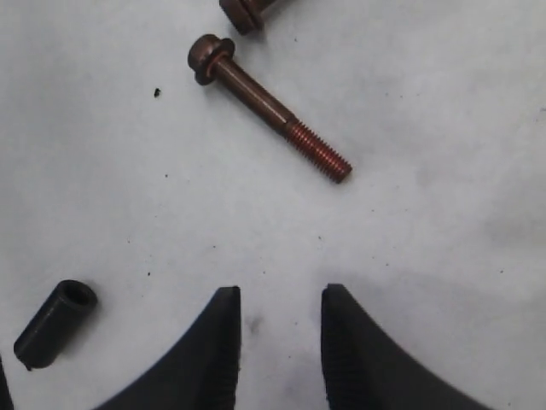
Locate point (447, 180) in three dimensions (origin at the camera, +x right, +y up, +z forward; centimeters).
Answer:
(6.1, 0.2, 15.2)

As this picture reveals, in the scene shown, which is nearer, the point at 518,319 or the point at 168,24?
the point at 518,319

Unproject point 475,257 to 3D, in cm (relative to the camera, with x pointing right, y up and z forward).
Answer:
(7.1, -2.6, 15.0)

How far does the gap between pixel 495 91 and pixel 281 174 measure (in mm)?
82

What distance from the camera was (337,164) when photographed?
154mm

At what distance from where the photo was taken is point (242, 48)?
0.549 ft

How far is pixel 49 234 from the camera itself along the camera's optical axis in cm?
18.8

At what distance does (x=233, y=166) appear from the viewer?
6.65 inches

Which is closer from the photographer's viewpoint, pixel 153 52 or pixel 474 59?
pixel 474 59

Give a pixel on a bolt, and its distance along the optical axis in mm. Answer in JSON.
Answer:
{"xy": [269, 108], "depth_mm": 155}

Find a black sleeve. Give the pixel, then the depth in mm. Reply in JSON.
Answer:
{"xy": [55, 324], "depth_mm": 171}

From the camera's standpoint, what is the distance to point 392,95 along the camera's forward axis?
0.509ft

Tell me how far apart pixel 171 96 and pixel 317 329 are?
4.57 inches

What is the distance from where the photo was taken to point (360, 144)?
158 millimetres

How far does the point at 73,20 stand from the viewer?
183 millimetres

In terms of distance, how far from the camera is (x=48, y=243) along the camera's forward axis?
7.42 inches

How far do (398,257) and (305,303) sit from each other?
40 mm

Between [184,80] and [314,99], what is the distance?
55 mm
